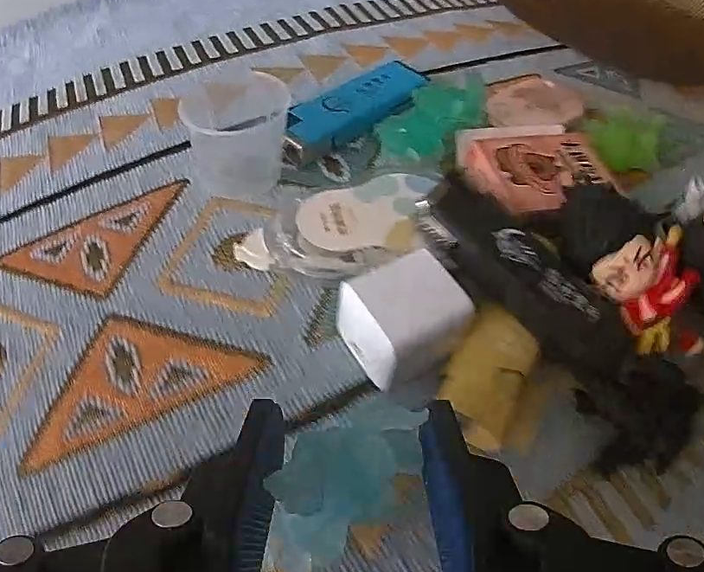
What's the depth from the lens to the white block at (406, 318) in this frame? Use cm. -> 13.9 cm
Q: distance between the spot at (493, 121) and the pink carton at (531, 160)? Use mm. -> 40 mm
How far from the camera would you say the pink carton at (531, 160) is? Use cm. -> 19.2 cm
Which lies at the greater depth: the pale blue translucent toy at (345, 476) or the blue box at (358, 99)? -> The blue box
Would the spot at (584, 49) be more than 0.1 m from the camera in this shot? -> Yes
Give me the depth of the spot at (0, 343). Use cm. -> 15.1 cm
